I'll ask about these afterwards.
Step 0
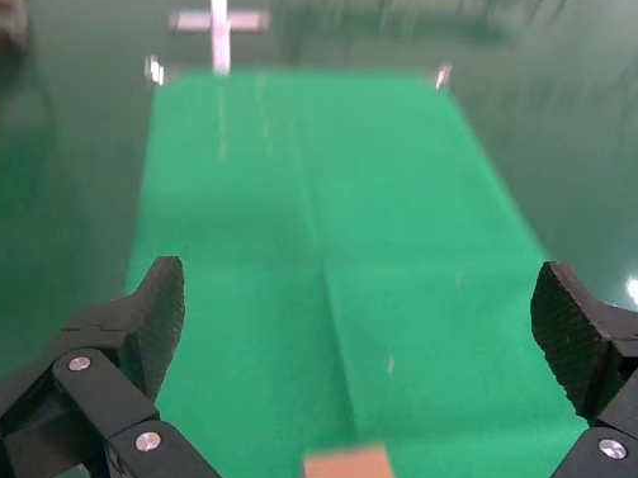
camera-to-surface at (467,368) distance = 610mm
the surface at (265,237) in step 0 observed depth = 778mm
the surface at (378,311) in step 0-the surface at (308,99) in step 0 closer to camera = the surface at (378,311) in step 0
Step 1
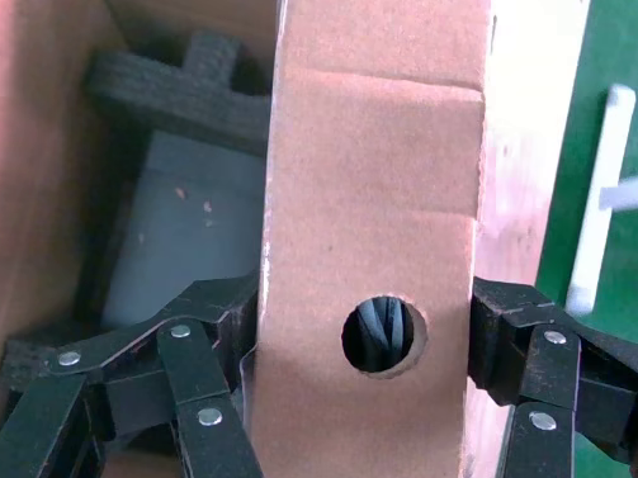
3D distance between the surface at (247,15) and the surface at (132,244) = 245mm
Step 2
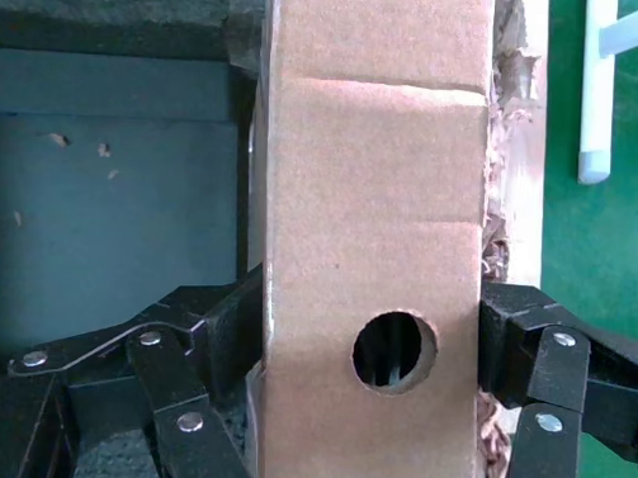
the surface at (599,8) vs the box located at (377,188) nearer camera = the box located at (377,188)
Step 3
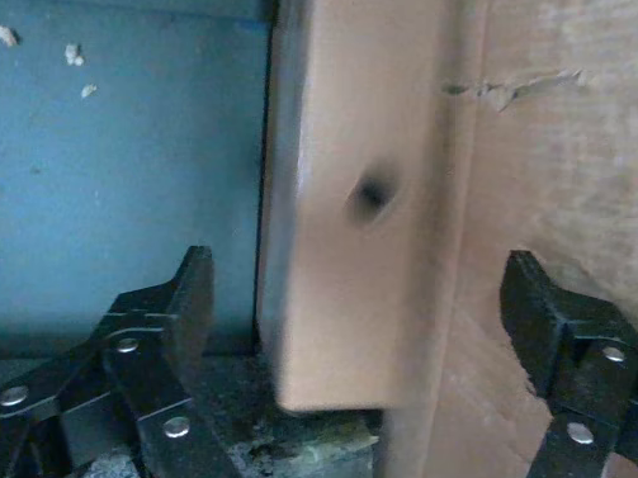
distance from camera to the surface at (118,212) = 275mm
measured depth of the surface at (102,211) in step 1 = 593mm
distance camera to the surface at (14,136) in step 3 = 257mm
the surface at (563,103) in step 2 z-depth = 1109mm
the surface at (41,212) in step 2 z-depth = 368mm
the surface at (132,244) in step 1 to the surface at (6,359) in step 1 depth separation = 111mm
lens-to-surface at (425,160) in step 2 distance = 127mm
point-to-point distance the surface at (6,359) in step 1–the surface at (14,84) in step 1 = 217mm
